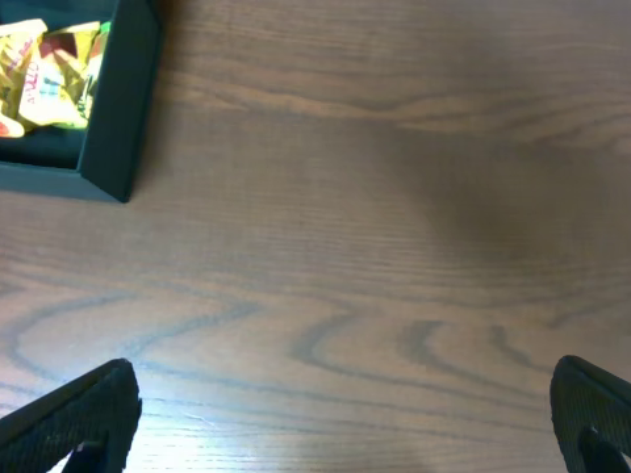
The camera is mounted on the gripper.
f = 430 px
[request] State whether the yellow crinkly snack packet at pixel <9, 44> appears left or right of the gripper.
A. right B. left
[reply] B.
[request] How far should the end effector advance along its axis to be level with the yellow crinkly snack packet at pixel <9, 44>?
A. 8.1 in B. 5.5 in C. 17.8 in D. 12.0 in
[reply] D.
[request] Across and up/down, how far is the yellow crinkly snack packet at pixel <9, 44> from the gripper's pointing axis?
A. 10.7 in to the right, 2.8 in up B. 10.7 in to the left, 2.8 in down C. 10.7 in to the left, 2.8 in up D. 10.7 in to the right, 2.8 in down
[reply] C.
